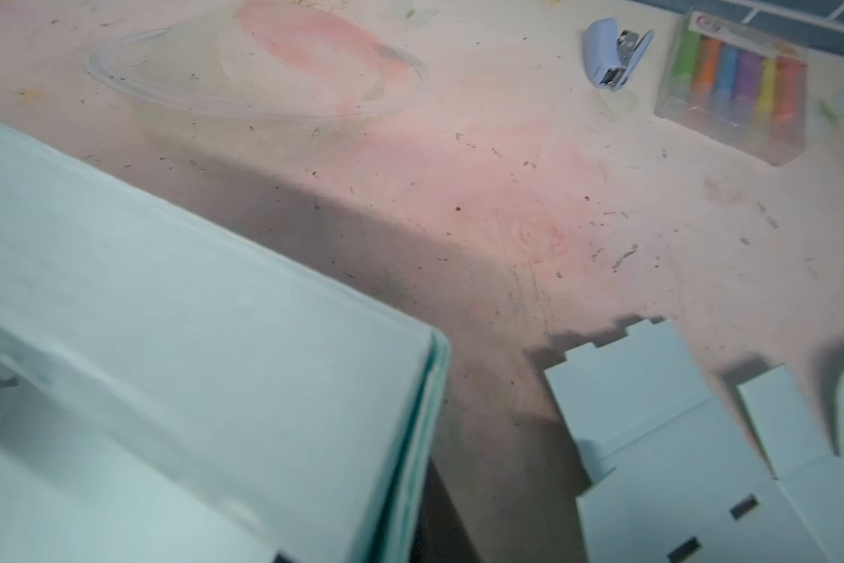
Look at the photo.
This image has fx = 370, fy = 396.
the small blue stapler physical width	47 mm.
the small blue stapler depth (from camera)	311 mm.
